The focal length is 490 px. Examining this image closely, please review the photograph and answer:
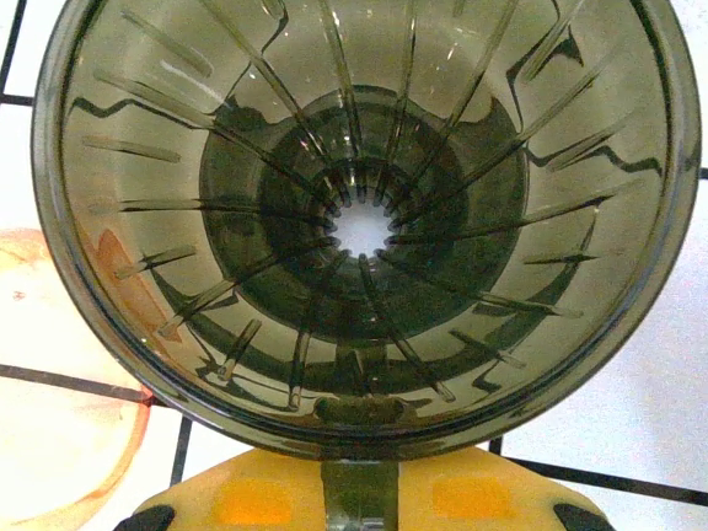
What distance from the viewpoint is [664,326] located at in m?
0.150

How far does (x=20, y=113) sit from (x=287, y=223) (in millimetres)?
127

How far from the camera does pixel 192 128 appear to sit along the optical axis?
10.8 centimetres

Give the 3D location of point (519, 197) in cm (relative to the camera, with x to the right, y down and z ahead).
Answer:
(3.7, -1.5, 10.9)

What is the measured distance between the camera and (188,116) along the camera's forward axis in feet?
0.348

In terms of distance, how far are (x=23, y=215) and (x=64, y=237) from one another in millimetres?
129

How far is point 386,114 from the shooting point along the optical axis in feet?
0.431

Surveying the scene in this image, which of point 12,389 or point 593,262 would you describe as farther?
point 12,389

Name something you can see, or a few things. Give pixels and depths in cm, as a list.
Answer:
- dark green ribbed dripper [361,210]: 14.5 cm

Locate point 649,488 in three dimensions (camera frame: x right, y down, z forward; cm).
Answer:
(8.9, 6.7, 14.4)

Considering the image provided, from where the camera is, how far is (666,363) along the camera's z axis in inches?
5.85

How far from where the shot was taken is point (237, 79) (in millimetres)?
111

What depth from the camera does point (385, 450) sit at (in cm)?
7.2

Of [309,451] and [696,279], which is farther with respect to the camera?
[696,279]

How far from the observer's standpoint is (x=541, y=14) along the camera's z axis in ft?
0.301

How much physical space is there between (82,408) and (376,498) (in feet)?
0.432

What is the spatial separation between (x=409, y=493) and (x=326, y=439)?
0.049ft

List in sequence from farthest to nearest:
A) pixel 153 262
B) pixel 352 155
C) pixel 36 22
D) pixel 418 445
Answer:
1. pixel 36 22
2. pixel 352 155
3. pixel 153 262
4. pixel 418 445
